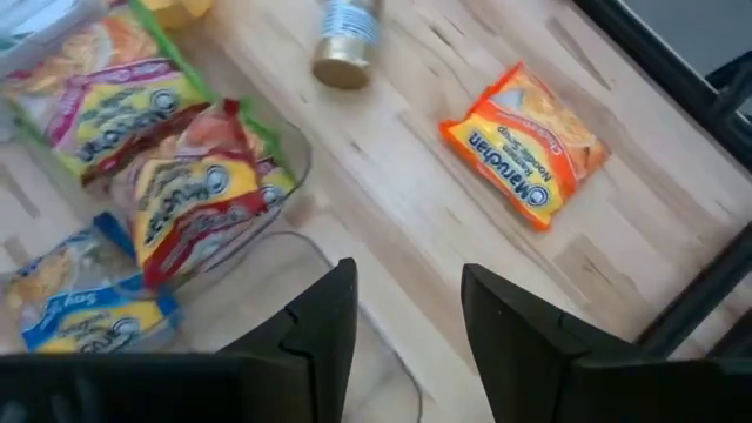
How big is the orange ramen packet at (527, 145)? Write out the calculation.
True size ≈ 12.7 cm
Edge pixels: (481, 99), (574, 192)
Apparent size = sqrt((574 - 481)^2 + (192 - 99)^2) = 132 px
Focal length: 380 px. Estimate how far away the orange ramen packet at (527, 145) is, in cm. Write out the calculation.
Depth = focal length * true size / apparent size = 380 * 12.7 / 132 = 36.6 cm
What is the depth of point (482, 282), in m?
0.09
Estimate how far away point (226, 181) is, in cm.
29.1
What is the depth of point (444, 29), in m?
0.42
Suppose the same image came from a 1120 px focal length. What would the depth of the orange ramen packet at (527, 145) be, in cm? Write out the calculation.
Depth = focal length * true size / apparent size = 1120 * 12.7 / 132 = 107.8 cm
